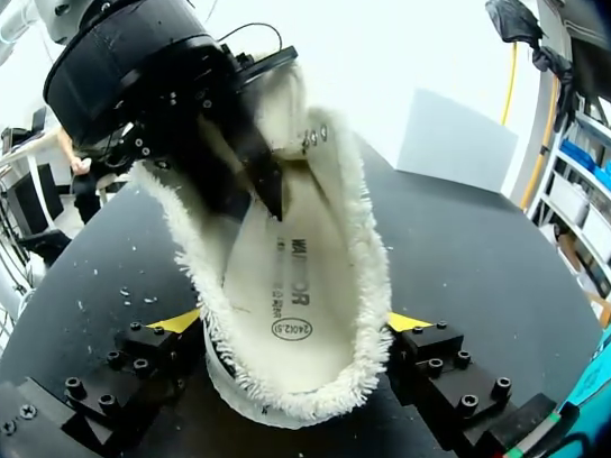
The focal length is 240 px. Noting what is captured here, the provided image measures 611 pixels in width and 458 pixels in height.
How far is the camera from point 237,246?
5.41 inches

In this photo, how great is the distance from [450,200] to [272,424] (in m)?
0.342

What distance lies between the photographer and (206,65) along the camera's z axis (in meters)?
0.088

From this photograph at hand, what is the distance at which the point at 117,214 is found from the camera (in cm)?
17.8

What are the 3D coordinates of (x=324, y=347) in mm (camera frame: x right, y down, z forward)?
(8, 50, 91)

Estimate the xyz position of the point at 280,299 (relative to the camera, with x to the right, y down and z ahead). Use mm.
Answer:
(-12, 34, 112)

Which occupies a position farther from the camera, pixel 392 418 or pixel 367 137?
pixel 367 137

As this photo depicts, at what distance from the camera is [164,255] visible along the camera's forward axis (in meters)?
0.148

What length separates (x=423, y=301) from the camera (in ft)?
0.481

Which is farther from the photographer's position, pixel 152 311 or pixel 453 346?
pixel 152 311

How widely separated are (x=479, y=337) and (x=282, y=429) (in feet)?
0.458

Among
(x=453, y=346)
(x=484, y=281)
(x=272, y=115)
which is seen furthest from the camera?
(x=484, y=281)

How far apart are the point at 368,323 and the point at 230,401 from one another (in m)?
0.064

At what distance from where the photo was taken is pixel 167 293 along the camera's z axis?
124 mm

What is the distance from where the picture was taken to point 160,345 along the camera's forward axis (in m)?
0.060

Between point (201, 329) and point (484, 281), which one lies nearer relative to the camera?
point (201, 329)

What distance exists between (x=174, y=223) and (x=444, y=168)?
41.4cm

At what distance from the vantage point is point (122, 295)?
113 mm

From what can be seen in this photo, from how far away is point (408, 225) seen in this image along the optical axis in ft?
0.740

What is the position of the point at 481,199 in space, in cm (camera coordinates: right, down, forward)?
(31.1, -5.2, 33.3)

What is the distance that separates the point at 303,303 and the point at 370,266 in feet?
0.132

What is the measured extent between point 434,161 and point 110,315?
1.473 ft

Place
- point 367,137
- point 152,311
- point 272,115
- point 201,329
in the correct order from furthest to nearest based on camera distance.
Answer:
point 367,137, point 272,115, point 152,311, point 201,329
